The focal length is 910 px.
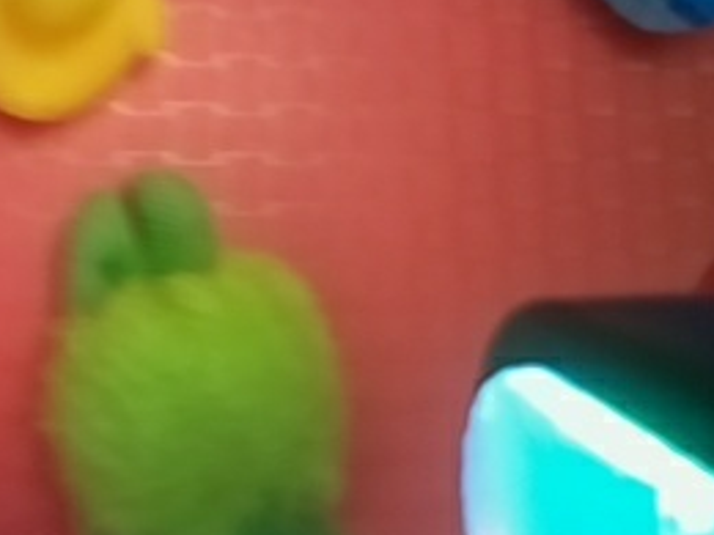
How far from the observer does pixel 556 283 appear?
17.5cm

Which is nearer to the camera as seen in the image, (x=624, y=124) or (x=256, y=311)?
(x=256, y=311)

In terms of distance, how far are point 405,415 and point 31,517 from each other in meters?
0.06

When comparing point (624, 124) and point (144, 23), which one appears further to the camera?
point (624, 124)

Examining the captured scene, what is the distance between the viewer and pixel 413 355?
16.4 centimetres

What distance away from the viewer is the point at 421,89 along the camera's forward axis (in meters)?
0.17

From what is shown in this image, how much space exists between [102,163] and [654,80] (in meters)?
0.11

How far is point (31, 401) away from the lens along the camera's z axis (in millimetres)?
140

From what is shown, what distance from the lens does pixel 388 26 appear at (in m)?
0.16

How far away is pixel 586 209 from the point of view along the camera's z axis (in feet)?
0.58

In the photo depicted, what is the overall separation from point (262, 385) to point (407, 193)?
5.9 centimetres

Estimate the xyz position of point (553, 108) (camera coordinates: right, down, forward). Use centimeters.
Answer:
(3.6, -2.9, 17.5)

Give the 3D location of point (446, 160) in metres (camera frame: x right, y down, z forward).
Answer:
(0.016, -0.019, 0.167)

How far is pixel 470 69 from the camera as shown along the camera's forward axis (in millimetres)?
169

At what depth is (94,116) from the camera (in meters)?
0.14

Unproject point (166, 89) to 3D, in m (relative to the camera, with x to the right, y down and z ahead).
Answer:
(-0.031, -0.029, 0.148)

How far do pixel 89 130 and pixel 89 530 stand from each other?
0.205 feet

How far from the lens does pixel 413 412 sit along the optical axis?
0.540 feet
